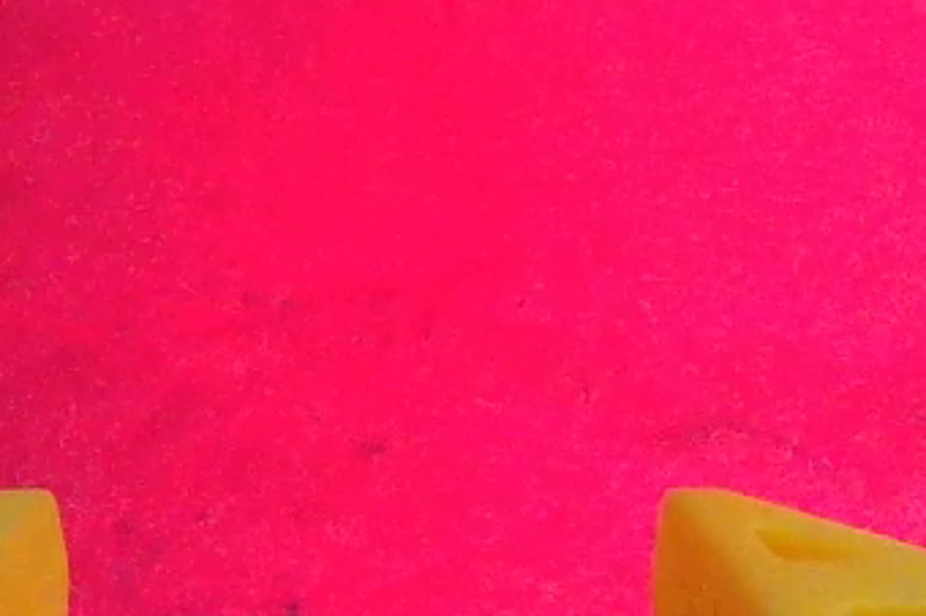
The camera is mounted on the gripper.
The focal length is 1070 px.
* **forward gripper travel left to the red cloth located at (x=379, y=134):** 4.7 inches.
* **fingertip-to-red cloth lateral offset:** 0.2 inches to the right.
